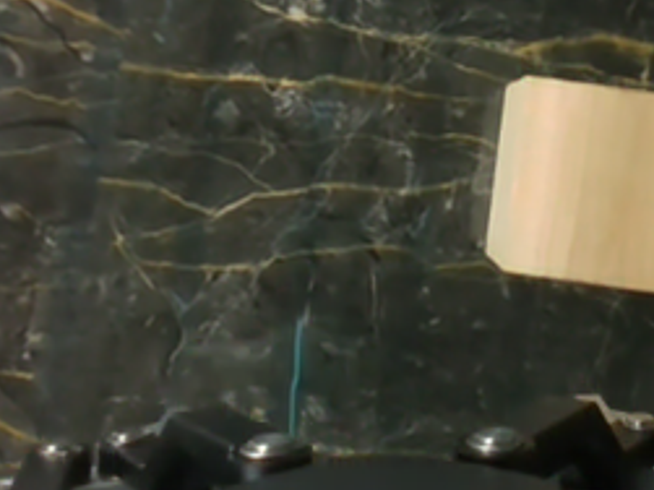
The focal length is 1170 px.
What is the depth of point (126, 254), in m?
0.415
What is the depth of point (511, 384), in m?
0.417
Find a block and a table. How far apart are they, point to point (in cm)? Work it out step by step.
Block: pixel (600, 183), depth ≈ 36.4 cm
Table: pixel (29, 76), depth ≈ 41.7 cm
Gap across the image ≈ 19.6 cm
Depth gap = 41.7 - 36.4 = 5.3 cm
Distance = sqrt(gap across the image^2 + depth gap^2) = sqrt(19.6^2 + 5.3^2) = 20.3 cm
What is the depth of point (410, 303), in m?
0.417
